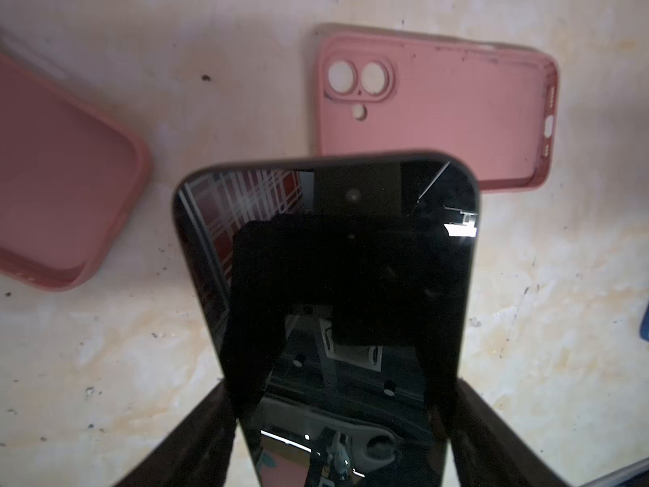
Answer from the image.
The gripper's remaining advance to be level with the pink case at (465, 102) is 11cm.
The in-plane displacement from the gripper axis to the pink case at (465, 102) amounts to 7cm right and 8cm up.
